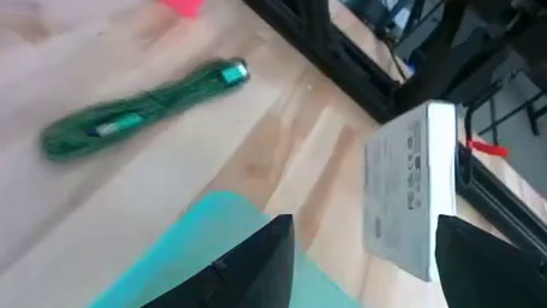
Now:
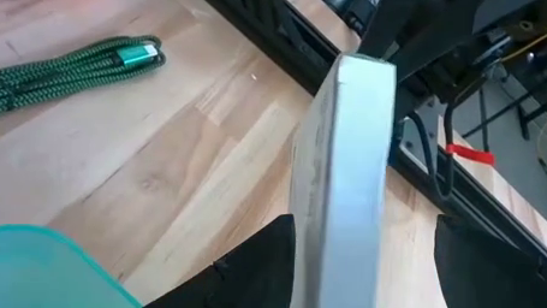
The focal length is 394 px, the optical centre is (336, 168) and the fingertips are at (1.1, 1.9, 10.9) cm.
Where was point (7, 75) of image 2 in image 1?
[159, 94]
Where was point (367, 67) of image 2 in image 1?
[442, 109]
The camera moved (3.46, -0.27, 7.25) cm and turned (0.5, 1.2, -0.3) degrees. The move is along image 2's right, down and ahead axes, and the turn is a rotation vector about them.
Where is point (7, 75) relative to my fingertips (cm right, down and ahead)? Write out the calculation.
Match in image 1: (159, 94)
Lens distortion: small
Corrected for the turn = (159, 94) rotated by (-0.5, -1.2, 0.3) degrees = (150, 96)
Parallax in x = 150 − 7 = 143 px
Pixels from centre = 150 − 336 = -186 px
Depth = (focal length × move right − pixels from centre × move ahead) ÷ parallax = (394 × 3.46 − (-186) × 7.25) ÷ 143 = (1363.24 − (-1348.5)) ÷ 143 = 2711.74 ÷ 143 = 19.0 cm
Right of the camera ≈ -16.1 cm
Down from the camera ≈ -4.6 cm
From the fingertips = (right, down, depth) − fingertips = (-16.1, -4.6, 19.0) − (1.1, 1.9, 10.9) = (-17.2, -6.5, 8.1) cm
Would closing now pinch that exact spot? no
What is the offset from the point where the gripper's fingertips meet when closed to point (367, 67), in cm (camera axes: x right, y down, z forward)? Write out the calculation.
Match in image 1: (442, 109)
Lens distortion: small
Corrected for the turn = (442, 109) rotated by (-0.5, -1.2, 0.3) degrees = (433, 113)
Parallax in x = 433 − 367 = 66 px
Pixels from centre = 433 − 336 = 97 px
Depth = (focal length × move right − pixels from centre × move ahead) ÷ parallax = (394 × 3.46 − 97 × 7.25) ÷ 66 = (1363.24 − 703.25) ÷ 66 = 659.99 ÷ 66 = 10.0 cm
Right of the camera = (x − centre x) × depth ÷ focal length = (367 − 336) × 10.0 ÷ 394 = 0.8 cm
Down from the camera = (y − centre y) × depth ÷ focal length = (67 − 168) × 10.0 ÷ 394 = -2.6 cm
From the fingertips = (right, down, depth) − fingertips = (0.8, -2.6, 10.0) − (1.1, 1.9, 10.9) = (-0.3, -4.5, -0.9) cm
Would closing now pinch that exact spot? no
